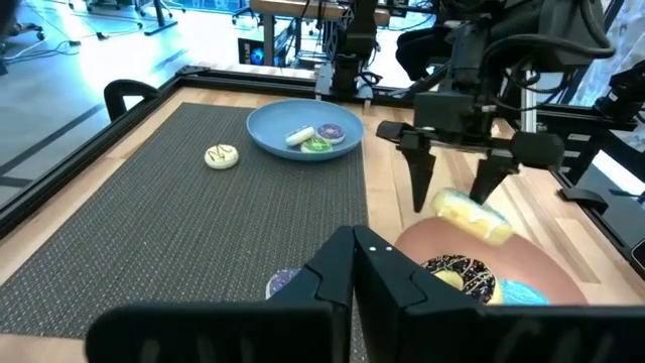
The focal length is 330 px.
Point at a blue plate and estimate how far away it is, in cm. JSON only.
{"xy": [283, 116], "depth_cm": 62.8}
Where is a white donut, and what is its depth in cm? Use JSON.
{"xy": [220, 155], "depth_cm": 48.7}
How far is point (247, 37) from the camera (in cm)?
273.2
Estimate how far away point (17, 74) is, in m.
2.948
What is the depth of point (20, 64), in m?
3.154
